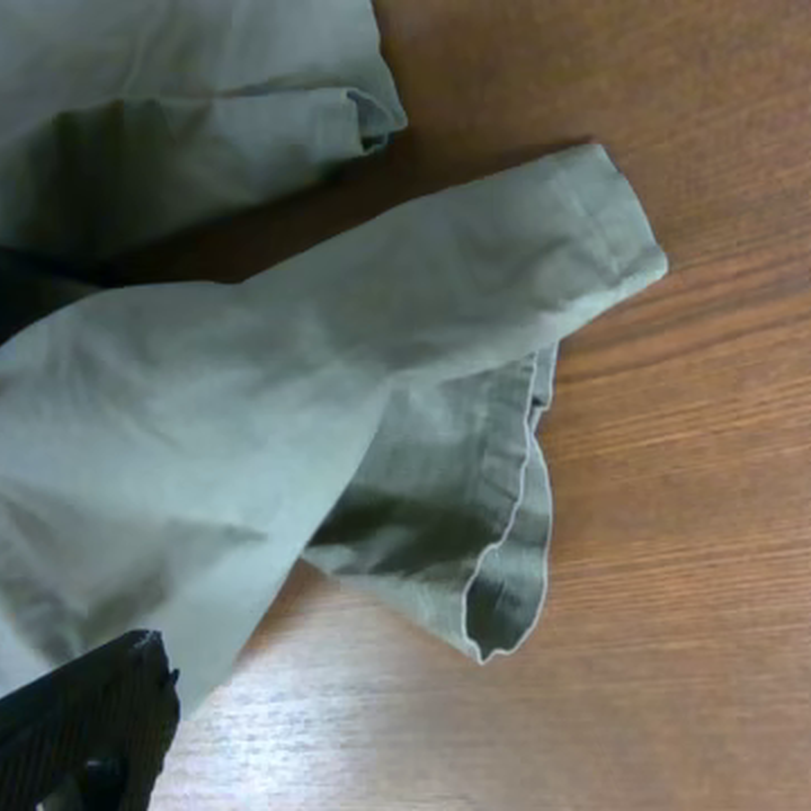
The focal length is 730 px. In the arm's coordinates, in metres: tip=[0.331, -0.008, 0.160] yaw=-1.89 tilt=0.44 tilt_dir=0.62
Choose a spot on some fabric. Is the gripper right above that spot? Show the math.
Fabric: at (102, 447)
Where the gripper would land: (691, 423)
Gap right in the image ≈ -0.182 m
Gap up in the image ≈ -0.007 m
Image right, in the arm's axes = (cos(yaw), sin(yaw)) = (cos(-1.89), sin(-1.89)) = (-0.314, -0.949)
Image up, in the arm's axes = (-sin(yaw), cos(yaw)) = (0.949, -0.314)
Move = gap right * image right + gap up * image up = -0.182 * (-0.314, -0.949) + (-0.007) * (0.949, -0.314) = (0.051, 0.175) m
New position = tip + move = (0.331, -0.008) + (0.051, 0.175) = (0.382, 0.167) m
Length of the move = sqrt(0.051^2 + 0.175^2) = 0.182 m
Lined up (within 0.02 m)? 0.182 >= 0.02, so no
